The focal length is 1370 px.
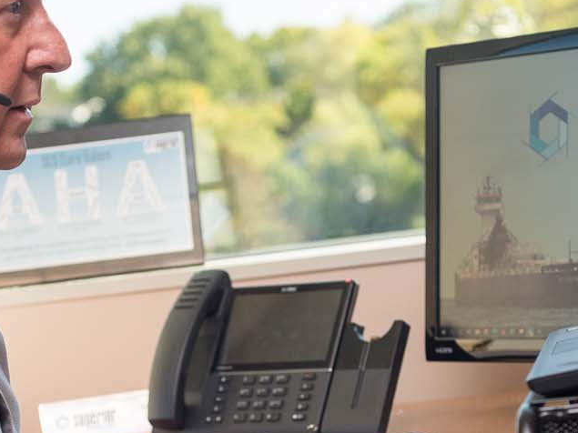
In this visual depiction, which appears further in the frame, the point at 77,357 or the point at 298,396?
the point at 77,357

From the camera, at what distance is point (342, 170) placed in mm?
2369

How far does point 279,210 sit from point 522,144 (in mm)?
679

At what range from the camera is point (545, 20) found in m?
2.29

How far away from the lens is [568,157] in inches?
67.9

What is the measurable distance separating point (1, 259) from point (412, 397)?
27.5 inches

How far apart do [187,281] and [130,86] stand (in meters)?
0.51

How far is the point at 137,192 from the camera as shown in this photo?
87.3 inches

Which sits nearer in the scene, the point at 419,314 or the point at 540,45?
the point at 540,45

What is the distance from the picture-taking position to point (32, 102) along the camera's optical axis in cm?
133

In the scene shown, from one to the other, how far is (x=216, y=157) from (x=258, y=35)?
224 mm

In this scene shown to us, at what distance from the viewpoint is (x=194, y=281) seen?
1.93 meters

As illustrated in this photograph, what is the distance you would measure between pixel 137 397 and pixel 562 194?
69 cm

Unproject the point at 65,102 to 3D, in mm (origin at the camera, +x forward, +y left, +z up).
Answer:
(2404, 391, 200)

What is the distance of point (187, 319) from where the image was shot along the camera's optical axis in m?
1.87

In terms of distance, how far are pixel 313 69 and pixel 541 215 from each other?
2.44 feet

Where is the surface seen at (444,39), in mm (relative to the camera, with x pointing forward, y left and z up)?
(2338, -262, 298)

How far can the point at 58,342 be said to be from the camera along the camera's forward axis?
215 cm

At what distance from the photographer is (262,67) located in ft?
7.88

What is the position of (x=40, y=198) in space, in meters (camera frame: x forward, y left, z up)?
(2.23, 0.40, 0.03)

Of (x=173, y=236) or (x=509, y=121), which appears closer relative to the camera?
(x=509, y=121)
